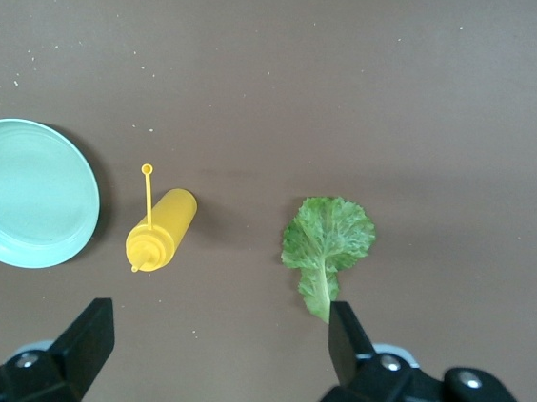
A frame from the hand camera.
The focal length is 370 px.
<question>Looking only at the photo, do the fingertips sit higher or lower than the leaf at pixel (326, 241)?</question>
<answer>lower</answer>
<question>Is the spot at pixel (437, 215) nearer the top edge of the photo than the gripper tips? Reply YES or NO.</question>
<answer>YES</answer>
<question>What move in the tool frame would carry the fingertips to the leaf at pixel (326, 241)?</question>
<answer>right: 112 millimeters, down: 61 millimeters, forward: 303 millimeters</answer>
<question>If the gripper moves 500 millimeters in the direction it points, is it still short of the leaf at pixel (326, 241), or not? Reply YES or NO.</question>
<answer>NO</answer>
